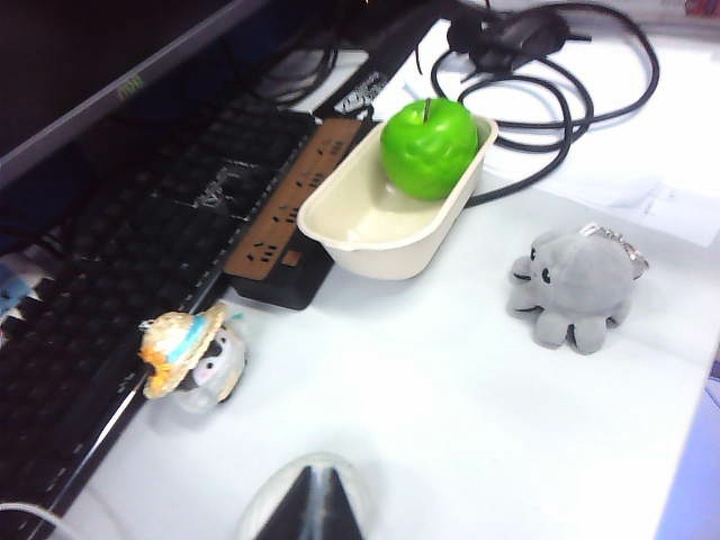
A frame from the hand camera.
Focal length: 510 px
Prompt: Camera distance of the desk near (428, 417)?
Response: About 32.2 cm.

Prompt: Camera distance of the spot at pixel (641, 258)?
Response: About 34.4 cm.

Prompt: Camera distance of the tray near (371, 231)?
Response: About 43.0 cm.

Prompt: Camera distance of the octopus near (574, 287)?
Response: About 31.3 cm.

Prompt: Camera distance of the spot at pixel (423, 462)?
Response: About 30.5 cm.

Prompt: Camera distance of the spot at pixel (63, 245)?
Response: About 48.4 cm.

